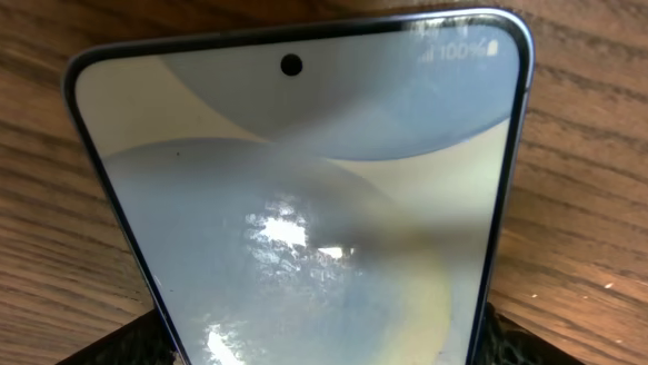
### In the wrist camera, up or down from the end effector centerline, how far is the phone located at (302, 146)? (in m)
Up 0.053 m.

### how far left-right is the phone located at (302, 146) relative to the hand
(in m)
Left 0.003 m.

